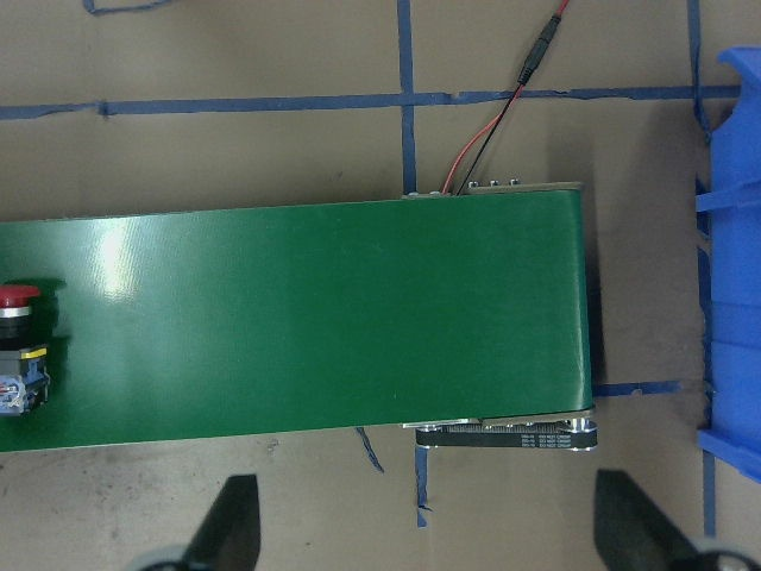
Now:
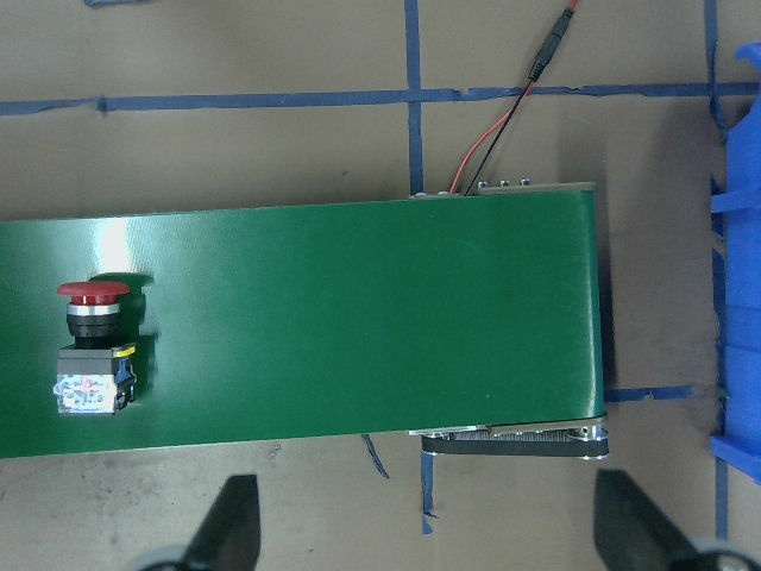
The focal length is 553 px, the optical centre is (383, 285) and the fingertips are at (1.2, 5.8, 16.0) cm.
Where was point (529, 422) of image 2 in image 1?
[520, 415]
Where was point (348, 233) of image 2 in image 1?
[342, 232]
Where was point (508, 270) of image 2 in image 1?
[498, 267]
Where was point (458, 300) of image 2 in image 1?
[449, 296]
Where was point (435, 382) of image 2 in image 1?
[427, 376]
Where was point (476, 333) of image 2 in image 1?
[466, 329]
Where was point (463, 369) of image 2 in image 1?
[454, 363]
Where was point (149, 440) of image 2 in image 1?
[142, 435]
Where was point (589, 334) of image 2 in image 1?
[577, 330]
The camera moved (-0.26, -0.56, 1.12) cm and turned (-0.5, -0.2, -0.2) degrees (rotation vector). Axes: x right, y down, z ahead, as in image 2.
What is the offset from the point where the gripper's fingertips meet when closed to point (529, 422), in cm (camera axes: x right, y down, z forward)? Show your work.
In image 1: (520, 415)
Lens distortion: small, but there's too little parallax to triangulate reliably
Depth ≈ 36.4 cm
Right of the camera = (x − centre x) × depth / focal length = (529 − 383) × 36.4 / 553 = 9.6 cm
Down from the camera = (y − centre y) × depth / focal length = (422 − 285) × 36.4 / 553 = 9.0 cm
Offset = (right, down, depth) − fingertips = (9.6, 9.0, 36.4) − (1.2, 5.8, 16.0) = (8.4, 3.2, 20.4) cm
Between the fingers? no
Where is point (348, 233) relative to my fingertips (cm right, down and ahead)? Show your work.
In image 1: (342, 232)
Lens distortion: small
With the camera's turn undone = (342, 232) rotated by (0.5, 0.2, 0.2) degrees = (344, 227)
Shift in y = 227 − 233 = -6 px, too small to triangulate
Depth ≈ 35.6 cm
Right of the camera = (x − centre x) × depth / focal length = (348 − 383) × 35.6 / 553 = -2.3 cm
Down from the camera = (y − centre y) × depth / focal length = (233 − 285) × 35.6 / 553 = -3.3 cm
Offset = (right, down, depth) − fingertips = (-2.3, -3.3, 35.6) − (1.2, 5.8, 16.0) = (-3.5, -9.1, 19.6) cm
Between the fingers? no
